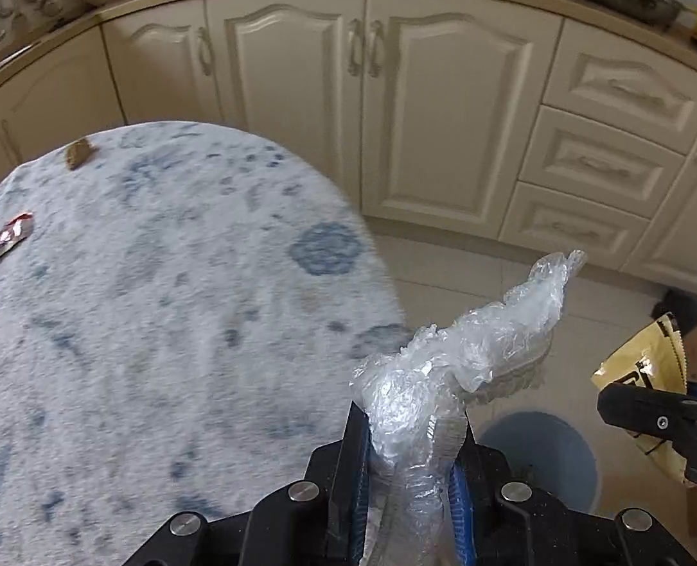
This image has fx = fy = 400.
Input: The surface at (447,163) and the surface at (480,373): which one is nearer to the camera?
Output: The surface at (480,373).
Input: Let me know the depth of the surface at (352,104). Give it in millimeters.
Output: Approx. 915 millimetres.
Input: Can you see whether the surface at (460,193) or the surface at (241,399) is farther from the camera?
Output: The surface at (460,193).
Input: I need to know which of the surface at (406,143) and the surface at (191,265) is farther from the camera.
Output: The surface at (406,143).
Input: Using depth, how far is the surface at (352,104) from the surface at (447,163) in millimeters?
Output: Approx. 283 millimetres.
